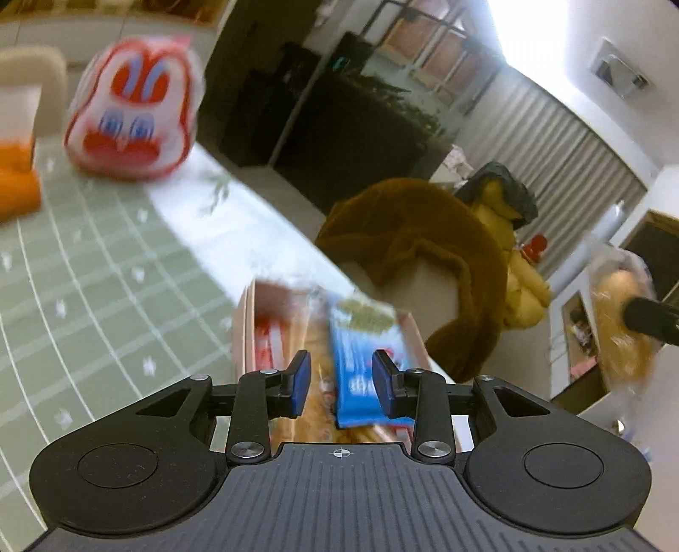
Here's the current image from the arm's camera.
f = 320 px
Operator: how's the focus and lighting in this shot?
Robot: it's brightly lit with a blown-out patch near the top right, and the scene looks a bit soft and blurry.
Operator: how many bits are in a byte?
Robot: eight bits
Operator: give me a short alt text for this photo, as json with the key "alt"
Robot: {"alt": "black robot gripper in front of a table with an open box of packets on it"}
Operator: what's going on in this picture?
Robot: a black two-fingered gripper is in front of a table with a checked green cloth and an open box of packets, with a chair and dark furniture behind.
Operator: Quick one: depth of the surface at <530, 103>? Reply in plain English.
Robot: Around 341.3 cm.
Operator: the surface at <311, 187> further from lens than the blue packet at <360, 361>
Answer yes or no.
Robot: Yes.
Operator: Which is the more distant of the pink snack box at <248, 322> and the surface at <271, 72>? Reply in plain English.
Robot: My answer is the surface at <271, 72>.
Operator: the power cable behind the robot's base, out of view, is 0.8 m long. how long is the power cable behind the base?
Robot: 0.8 m
